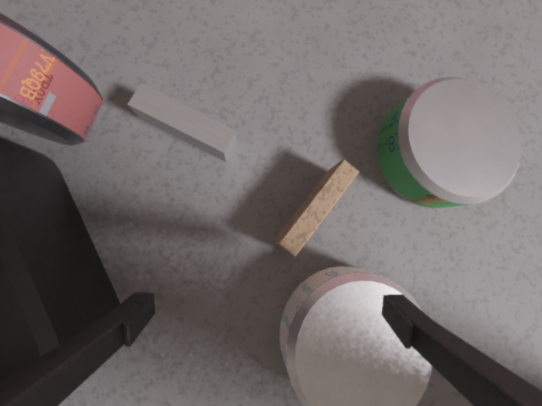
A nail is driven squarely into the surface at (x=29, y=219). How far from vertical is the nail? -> 90 degrees.
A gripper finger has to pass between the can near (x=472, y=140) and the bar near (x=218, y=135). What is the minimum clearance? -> 101 mm.
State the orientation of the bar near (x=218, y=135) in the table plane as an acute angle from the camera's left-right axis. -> 26 degrees.
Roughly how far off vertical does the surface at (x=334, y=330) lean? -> 90 degrees.
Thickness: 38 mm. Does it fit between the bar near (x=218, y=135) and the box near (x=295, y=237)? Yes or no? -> Yes.
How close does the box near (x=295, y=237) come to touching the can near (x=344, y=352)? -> 21 mm.
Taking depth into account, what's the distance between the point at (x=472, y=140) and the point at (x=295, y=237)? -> 127 mm.
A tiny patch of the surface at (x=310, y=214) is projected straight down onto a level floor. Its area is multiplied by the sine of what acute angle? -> 90 degrees.
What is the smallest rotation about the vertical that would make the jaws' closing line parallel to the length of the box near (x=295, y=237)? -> 52 degrees.
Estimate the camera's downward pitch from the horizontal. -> 81 degrees.
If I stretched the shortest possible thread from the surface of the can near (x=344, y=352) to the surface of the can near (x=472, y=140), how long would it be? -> 59 mm.
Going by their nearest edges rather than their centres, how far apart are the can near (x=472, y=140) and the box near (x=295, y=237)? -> 29 mm.
